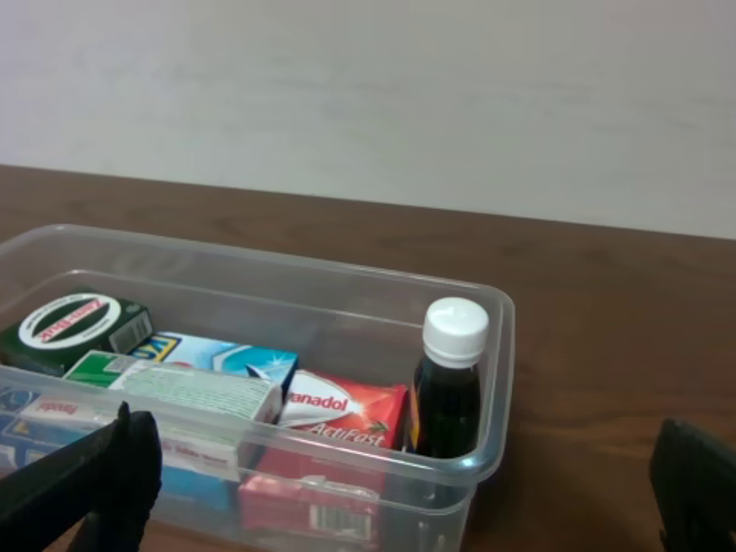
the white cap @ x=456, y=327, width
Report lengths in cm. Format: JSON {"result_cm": 2.9}
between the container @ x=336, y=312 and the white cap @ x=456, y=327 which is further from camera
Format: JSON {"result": "container"}
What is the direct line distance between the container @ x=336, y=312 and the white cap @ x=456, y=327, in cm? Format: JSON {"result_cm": 12.1}
